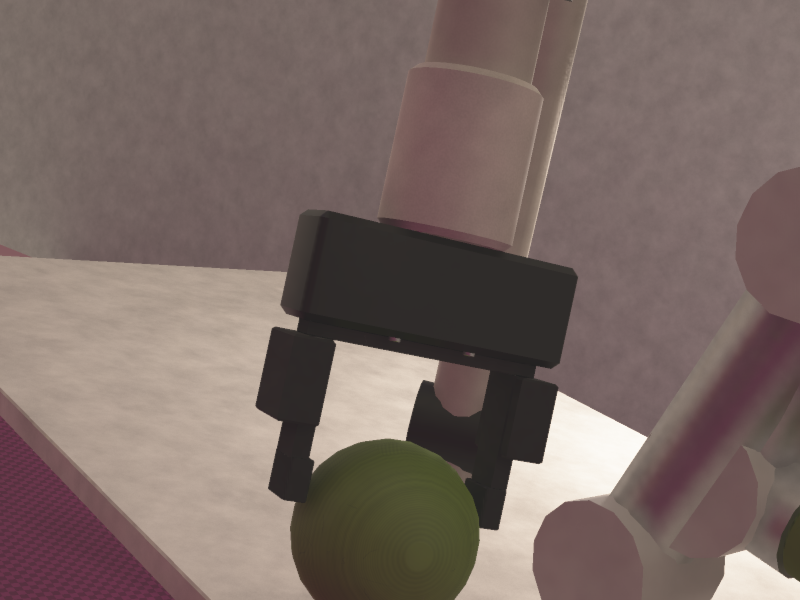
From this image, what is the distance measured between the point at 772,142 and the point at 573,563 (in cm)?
298.9

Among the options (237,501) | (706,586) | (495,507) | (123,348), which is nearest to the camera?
(495,507)

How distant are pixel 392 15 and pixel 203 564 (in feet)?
11.270

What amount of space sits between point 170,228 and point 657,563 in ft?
13.827

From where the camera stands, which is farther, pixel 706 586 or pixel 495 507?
pixel 706 586

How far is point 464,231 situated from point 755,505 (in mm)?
421

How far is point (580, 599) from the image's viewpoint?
36.12 inches

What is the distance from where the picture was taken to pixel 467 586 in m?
1.193

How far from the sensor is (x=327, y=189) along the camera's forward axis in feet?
14.907

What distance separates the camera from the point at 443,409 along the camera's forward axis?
0.953 m

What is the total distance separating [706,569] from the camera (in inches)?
36.89

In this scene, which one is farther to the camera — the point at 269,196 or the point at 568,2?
the point at 269,196

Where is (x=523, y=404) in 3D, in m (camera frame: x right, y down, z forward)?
(0.052, 0.044, 0.553)

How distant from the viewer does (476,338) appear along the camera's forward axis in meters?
0.542

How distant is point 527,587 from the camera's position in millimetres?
1219

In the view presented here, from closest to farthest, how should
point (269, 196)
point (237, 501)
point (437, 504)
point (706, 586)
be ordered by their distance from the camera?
point (437, 504), point (706, 586), point (237, 501), point (269, 196)

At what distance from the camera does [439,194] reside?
0.522m

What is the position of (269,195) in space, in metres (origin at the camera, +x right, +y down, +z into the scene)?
(-0.465, -0.372, 4.684)

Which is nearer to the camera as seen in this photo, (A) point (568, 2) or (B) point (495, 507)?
(B) point (495, 507)

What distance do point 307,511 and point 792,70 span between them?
340.0 cm

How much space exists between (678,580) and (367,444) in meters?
0.448

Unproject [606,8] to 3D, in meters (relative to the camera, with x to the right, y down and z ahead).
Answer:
(0.618, -0.872, 3.938)

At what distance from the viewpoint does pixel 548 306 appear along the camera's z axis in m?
0.553
